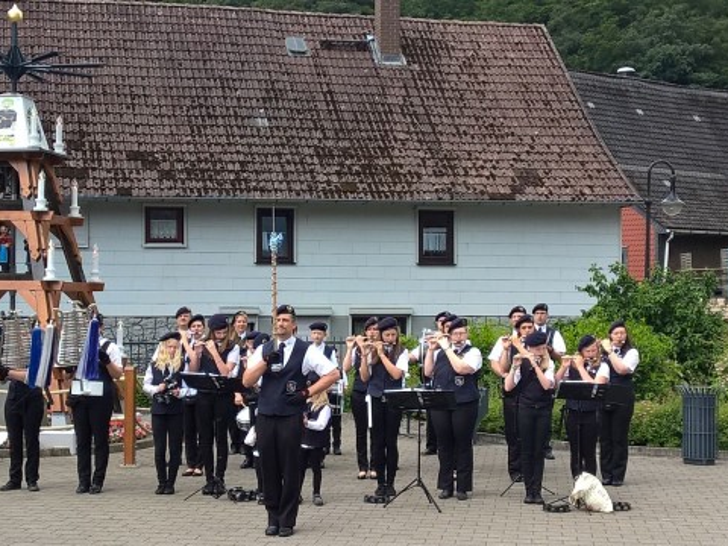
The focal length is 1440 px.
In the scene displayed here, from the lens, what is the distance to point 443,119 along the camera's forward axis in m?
34.8

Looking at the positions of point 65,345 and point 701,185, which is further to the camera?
point 701,185

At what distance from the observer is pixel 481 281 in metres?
33.7

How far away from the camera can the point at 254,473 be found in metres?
18.1

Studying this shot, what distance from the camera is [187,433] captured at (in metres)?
17.1

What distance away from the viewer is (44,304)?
20491 millimetres

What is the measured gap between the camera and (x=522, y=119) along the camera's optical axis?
116 ft

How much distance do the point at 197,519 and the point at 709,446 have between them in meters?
7.93

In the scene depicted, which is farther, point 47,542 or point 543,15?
point 543,15

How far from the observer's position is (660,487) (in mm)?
16838

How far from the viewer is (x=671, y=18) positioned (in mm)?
69873

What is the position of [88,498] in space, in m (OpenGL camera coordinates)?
(-3.02, -2.47, -15.77)

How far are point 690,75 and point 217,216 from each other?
43.3m

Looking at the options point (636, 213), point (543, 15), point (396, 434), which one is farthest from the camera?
point (543, 15)

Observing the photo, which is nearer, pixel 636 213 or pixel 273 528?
pixel 273 528

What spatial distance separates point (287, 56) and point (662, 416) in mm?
17601

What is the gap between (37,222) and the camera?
20.8 m

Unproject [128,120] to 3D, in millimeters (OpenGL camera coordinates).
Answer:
(-5346, 3456, -32587)

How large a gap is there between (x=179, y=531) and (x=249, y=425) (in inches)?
127

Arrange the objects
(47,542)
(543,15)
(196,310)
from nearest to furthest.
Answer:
(47,542) → (196,310) → (543,15)

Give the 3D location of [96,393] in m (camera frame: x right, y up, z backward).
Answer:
(-3.01, -1.36, -16.16)

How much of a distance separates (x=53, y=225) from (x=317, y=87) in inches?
555

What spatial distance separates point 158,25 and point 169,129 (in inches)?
148
